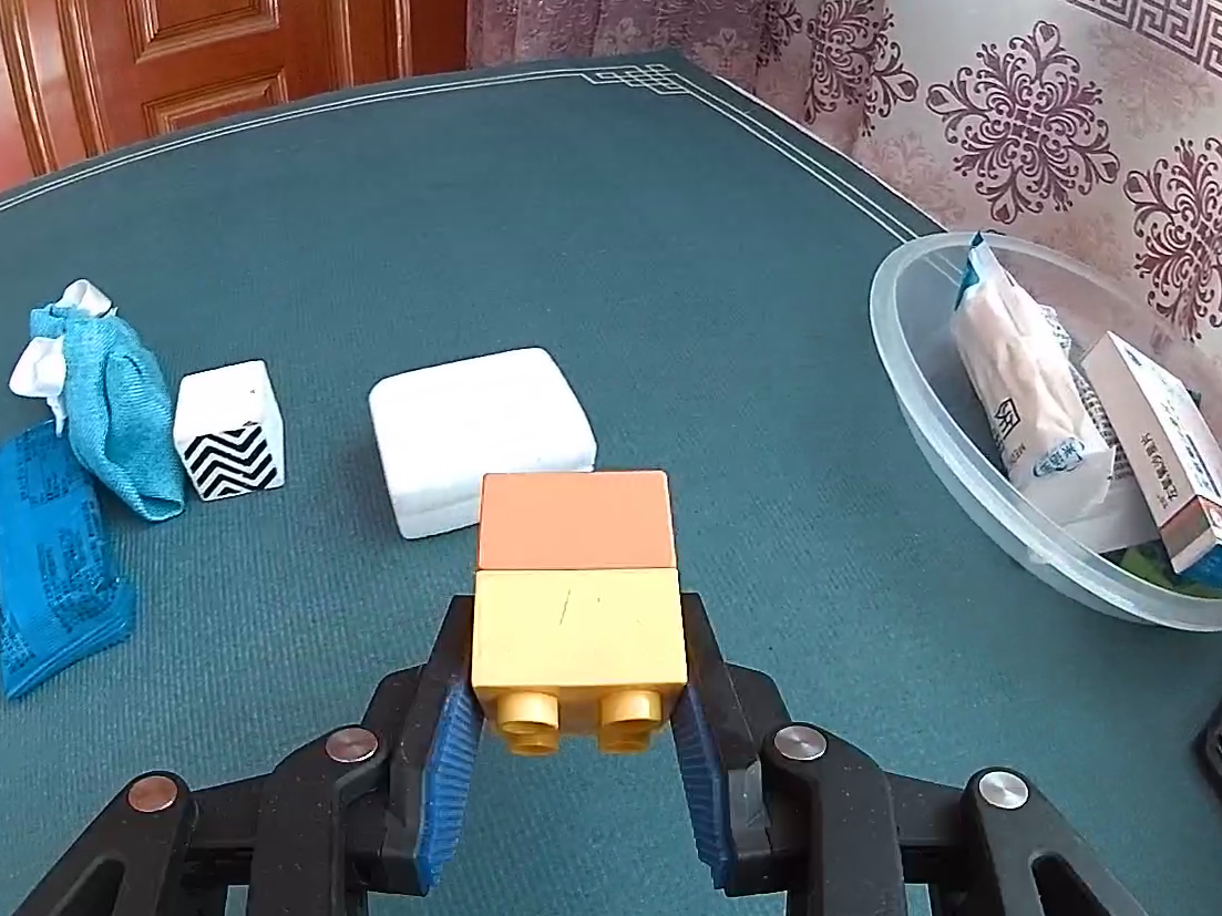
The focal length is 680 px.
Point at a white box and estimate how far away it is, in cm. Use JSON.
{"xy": [1170, 455], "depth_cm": 16.5}
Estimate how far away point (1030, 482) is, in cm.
20.5
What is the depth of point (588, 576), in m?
0.103
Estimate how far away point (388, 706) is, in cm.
9.0
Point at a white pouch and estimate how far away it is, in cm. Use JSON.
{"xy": [1020, 400], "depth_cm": 21.3}
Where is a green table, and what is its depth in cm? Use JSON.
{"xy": [466, 234], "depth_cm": 31.7}
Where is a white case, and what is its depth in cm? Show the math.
Position in the image: (483, 433)
Endpoints: (381, 463), (584, 413)
Size in pixels = √((584 - 381)² + (463 - 413)²) = 209 px
Real size ≈ 6.0 cm
Depth = focal length · real size / size in pixels = 680 · 6.0 / 209 = 19.5 cm
